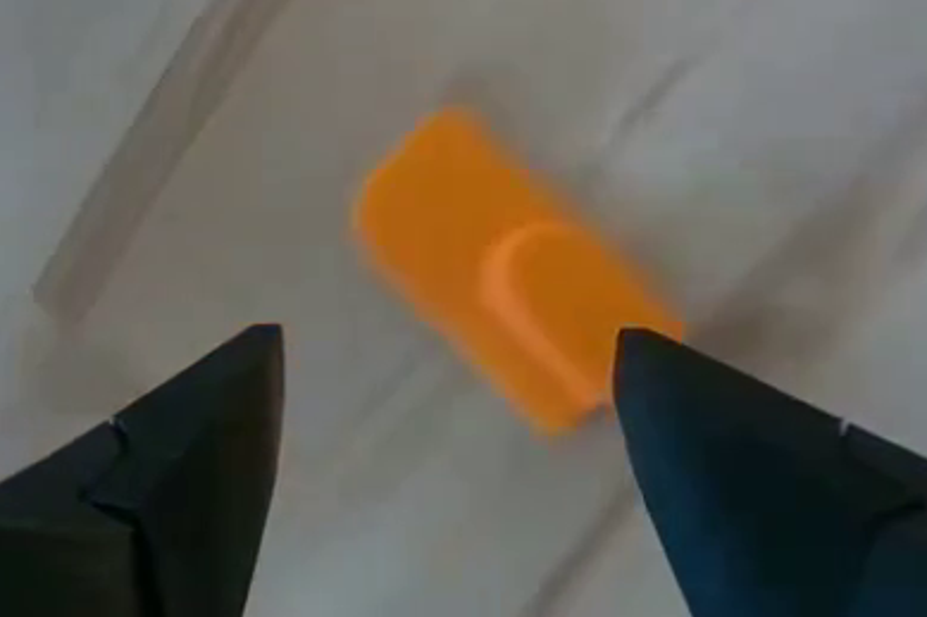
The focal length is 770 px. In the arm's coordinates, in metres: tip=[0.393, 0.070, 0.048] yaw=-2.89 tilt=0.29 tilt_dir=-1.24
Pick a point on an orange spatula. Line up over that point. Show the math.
Orange spatula: at (513, 272)
Spot straight below the gripper: (444, 321)
Gap right in the image ≈ 0.012 m
Gap up in the image ≈ 0.009 m
Image right, in the arm's axes = (cos(yaw), sin(yaw)) = (cos(-2.89), sin(-2.89)) = (-0.969, -0.249)
Image up, in the arm's axes = (-sin(yaw), cos(yaw)) = (0.249, -0.969)
Move = gap right × image right + gap up × image up = 0.012 × (-0.969, -0.249) + 0.009 × (0.249, -0.969) = (-0.009, -0.012) m
New position = tip + move = (0.393, 0.070) + (-0.009, -0.012) = (0.384, 0.058) m
Length of the move = √((-0.009)² + (-0.012)²) = 0.015 m
Already lined up (within 0.02 m)? 0.015 < 0.02, so yes
